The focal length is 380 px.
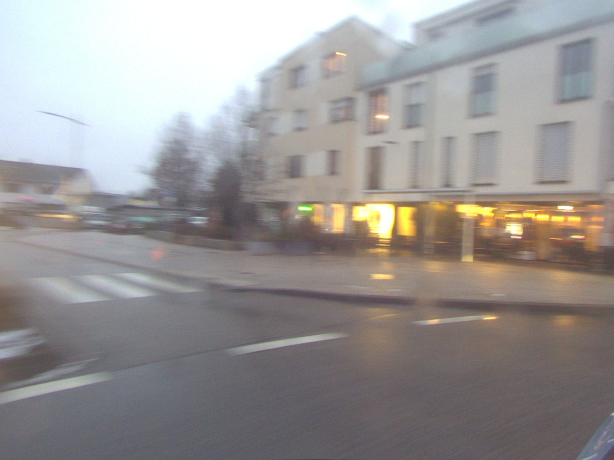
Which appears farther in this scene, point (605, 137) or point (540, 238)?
point (540, 238)

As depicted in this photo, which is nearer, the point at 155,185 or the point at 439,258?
the point at 439,258

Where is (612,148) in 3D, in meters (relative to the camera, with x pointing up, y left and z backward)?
(2.99, -11.56, -14.06)

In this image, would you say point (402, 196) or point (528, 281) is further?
point (402, 196)

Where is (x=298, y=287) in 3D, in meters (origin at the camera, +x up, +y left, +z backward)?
(-1.26, 0.18, -8.69)

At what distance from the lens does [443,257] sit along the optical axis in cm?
1648

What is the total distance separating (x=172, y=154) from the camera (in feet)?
86.7

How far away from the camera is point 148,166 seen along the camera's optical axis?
83.8ft

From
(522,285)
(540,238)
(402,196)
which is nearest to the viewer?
(522,285)

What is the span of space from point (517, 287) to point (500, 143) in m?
10.8

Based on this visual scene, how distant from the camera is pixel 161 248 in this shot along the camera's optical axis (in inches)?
737

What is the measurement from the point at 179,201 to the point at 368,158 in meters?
13.2

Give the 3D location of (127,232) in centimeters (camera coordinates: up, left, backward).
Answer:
(-20, 1358, -2936)

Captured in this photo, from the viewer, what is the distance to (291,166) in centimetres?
2782

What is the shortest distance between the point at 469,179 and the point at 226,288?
13.8 metres

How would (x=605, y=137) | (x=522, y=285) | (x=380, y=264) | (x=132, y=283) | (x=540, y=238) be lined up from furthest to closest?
(x=540, y=238), (x=605, y=137), (x=380, y=264), (x=132, y=283), (x=522, y=285)

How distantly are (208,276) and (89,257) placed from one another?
7306 mm

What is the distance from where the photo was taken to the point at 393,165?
2141 centimetres

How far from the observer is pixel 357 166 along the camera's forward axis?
23.4 metres

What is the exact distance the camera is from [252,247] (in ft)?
53.8

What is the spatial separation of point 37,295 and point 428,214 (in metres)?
17.7

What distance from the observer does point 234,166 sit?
21198mm

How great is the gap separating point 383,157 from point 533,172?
7.98 meters
